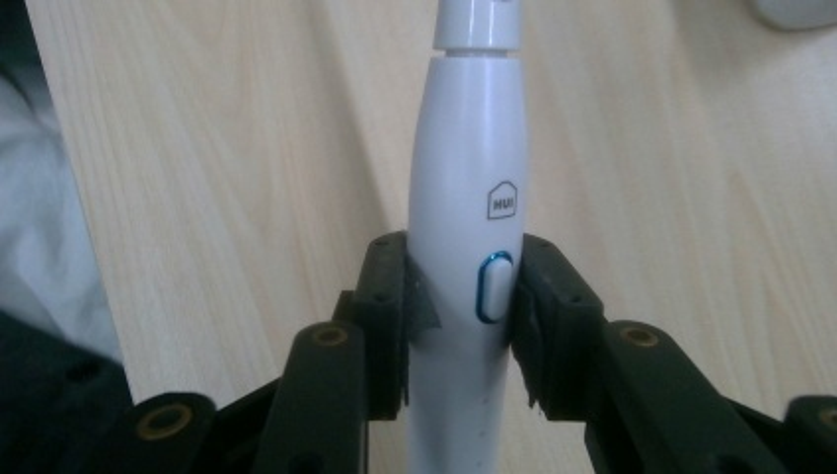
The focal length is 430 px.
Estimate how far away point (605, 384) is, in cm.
6.7
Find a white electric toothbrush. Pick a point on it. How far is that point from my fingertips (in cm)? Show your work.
Where the fingertips would meet: at (451, 261), depth ≈ 11.2 cm
White electric toothbrush: at (468, 182), depth ≈ 8.1 cm
Forward = object depth − fingertip depth = 8.1 − 11.2 = -3.1 cm
Right of the fingertips ≈ 0.1 cm
Down from the fingertips ≈ -1.7 cm
Distance = √(forward² + right² + down²) = √((-3.1)² + 0.1² + (-1.7)²) = 3.5 cm
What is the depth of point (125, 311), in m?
0.167
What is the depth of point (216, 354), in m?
0.168
